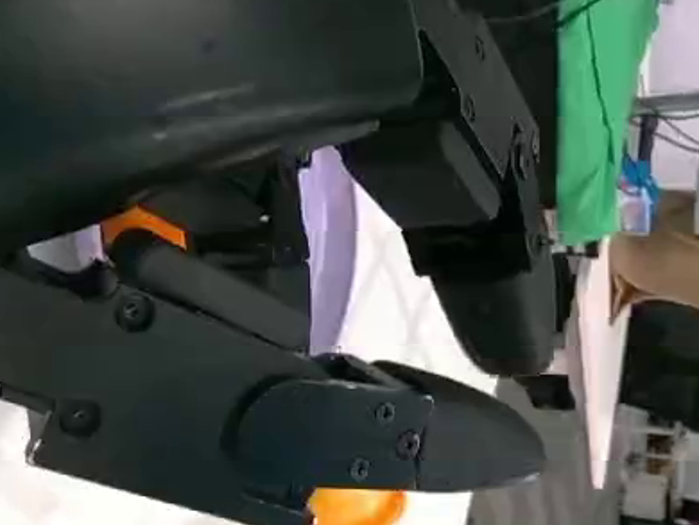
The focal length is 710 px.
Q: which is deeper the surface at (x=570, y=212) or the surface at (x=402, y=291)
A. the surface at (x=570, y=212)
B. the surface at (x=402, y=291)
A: A
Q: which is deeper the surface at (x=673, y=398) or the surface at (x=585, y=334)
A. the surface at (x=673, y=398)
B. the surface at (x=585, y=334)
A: A
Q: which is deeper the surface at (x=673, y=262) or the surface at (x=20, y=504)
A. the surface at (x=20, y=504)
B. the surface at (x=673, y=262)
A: B
